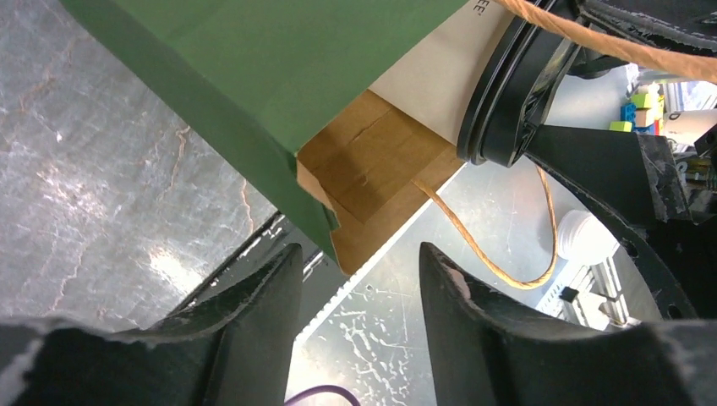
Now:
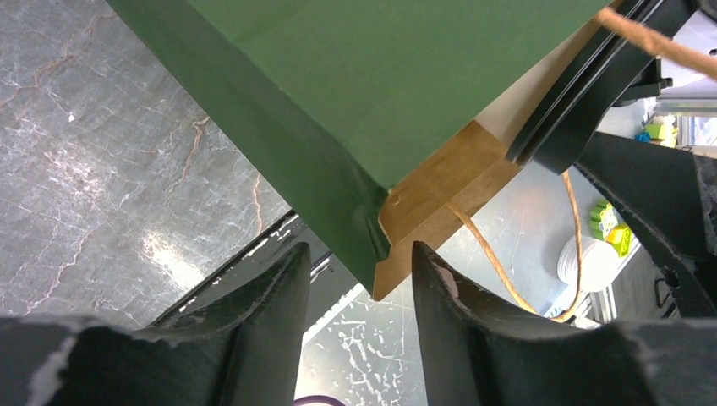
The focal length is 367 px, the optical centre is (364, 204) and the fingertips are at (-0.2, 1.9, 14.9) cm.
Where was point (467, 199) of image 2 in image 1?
[432, 174]
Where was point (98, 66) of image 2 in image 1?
[80, 86]
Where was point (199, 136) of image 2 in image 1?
[183, 144]
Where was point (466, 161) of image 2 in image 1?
[427, 141]
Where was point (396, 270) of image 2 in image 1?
[366, 245]
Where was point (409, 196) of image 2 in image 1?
[377, 176]
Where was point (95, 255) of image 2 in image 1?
[95, 266]
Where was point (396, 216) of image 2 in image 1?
[365, 196]
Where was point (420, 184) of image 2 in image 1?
[386, 164]
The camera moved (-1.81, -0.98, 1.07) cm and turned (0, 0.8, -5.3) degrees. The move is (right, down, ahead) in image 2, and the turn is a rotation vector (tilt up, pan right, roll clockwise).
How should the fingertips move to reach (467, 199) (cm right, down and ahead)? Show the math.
In image 1: (432, 174)
Lens distortion: small
Without the rotation = (432, 174) rotated by (0, -0.8, 5.3) degrees = (429, 180)
Parallax in x = 429 - 467 = -38 px
Pixels from centre = 429 - 364 = 65 px
Depth = (focal length × move right - pixels from centre × move ahead) / parallax = (367 × (-1.81) - 65 × 1.07) / (-38) = (-664.27 - 69.55) / (-38) = -733.82 / (-38) = 19.3 cm
Right of the camera = (x - centre x) × depth / focal length = (467 - 364) × 19.3 / 367 = 5.4 cm
Down from the camera = (y - centre y) × depth / focal length = (199 - 204) × 19.3 / 367 = -0.3 cm
Offset = (right, down, depth) - fingertips = (5.4, -0.3, 19.3) - (-0.2, 1.9, 14.9) = (5.6, -2.2, 4.4) cm
Is that point where the fingertips would close? no
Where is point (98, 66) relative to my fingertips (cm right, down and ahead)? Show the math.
In image 1: (80, 86)
Lens distortion: small
Without the rotation = (80, 86) rotated by (0, -0.8, 5.3) degrees = (84, 58)
Parallax in x = 84 - 98 = -14 px
Pixels from centre = 84 - 364 = -280 px
Depth = (focal length × move right - pixels from centre × move ahead) / parallax = (367 × (-1.81) - (-280) × 1.07) / (-14) = (-664.27 - (-299.6)) / (-14) = -364.67 / (-14) = 26.0 cm
Right of the camera ≈ -19.1 cm
Down from the camera ≈ -9.9 cm
Offset = (right, down, depth) - fingertips = (-19.1, -9.9, 26.0) - (-0.2, 1.9, 14.9) = (-18.9, -11.8, 11.1) cm
Is that point where the fingertips would close? no
